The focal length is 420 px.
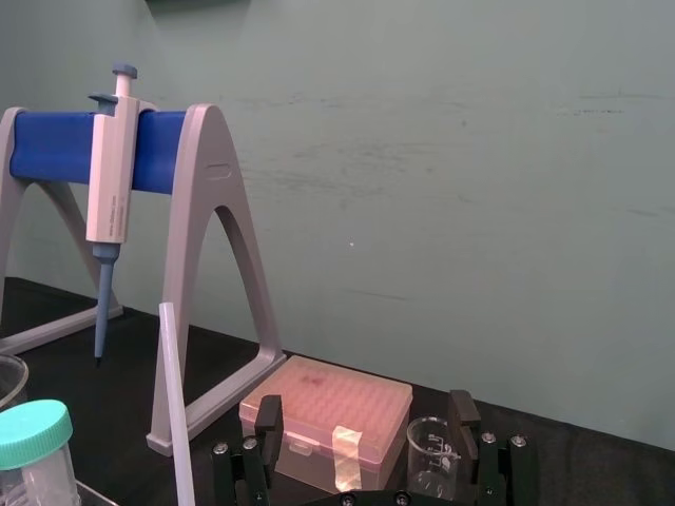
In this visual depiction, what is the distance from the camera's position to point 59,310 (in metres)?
0.601

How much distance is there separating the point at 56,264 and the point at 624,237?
4.251 ft

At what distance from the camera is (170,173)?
1.109ft

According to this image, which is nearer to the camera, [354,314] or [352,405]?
[352,405]

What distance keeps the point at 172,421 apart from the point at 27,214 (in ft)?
4.014

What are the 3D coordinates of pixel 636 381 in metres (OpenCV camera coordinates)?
(0.425, 0.175, 0.593)

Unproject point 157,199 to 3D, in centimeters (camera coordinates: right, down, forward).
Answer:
(-39.2, -12.8, 88.3)

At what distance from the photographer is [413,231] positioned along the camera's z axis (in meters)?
0.678

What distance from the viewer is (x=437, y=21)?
581mm

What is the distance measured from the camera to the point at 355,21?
626 mm

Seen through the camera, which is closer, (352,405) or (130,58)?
(352,405)

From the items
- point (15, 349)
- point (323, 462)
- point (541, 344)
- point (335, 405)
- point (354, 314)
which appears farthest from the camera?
point (354, 314)

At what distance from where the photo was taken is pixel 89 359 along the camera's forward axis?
0.471 m

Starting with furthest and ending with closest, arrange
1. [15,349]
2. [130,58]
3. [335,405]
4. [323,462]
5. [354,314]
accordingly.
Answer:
[130,58], [354,314], [15,349], [335,405], [323,462]

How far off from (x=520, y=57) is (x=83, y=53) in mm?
866

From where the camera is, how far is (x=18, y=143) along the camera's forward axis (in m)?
0.437

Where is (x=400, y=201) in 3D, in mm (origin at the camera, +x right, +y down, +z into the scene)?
(95, -94, 674)

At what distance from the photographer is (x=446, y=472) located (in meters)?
0.288

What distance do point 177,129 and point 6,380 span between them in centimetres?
21.0

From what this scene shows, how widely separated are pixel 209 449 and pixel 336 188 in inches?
18.76

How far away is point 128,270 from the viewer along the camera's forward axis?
986 mm

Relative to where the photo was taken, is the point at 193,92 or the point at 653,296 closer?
the point at 653,296

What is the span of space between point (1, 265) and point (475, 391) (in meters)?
0.685
